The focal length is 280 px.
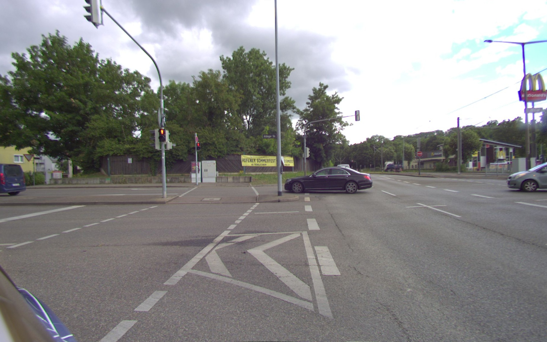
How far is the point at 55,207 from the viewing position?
1156 centimetres

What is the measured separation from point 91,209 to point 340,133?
33.2m

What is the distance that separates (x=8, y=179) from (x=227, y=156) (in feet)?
49.6

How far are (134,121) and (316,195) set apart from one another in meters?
18.9

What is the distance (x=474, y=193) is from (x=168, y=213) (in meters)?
14.1

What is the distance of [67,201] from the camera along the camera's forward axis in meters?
12.6

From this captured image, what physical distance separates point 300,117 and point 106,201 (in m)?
32.0

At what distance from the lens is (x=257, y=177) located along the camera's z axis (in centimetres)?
2549

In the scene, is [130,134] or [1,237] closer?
[1,237]

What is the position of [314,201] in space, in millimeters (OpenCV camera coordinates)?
(2053, 1390, 12767)

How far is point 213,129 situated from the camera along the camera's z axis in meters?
26.3

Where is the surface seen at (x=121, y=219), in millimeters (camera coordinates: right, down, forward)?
(-4585, 1486, 8841)

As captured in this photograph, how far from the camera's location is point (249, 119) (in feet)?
151

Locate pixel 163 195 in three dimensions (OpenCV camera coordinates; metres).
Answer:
(-5.92, 1.39, 15.88)

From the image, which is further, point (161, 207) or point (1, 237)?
point (161, 207)

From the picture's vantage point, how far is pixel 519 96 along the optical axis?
145ft

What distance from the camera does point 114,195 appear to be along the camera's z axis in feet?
52.5

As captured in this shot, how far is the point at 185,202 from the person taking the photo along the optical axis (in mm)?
12917

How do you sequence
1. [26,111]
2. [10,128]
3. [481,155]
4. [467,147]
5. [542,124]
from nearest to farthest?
[10,128]
[26,111]
[542,124]
[467,147]
[481,155]

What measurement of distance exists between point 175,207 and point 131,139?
1596 cm

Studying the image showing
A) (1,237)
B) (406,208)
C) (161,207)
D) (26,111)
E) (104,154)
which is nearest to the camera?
(1,237)

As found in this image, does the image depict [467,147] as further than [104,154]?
Yes

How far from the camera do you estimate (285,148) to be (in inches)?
1207
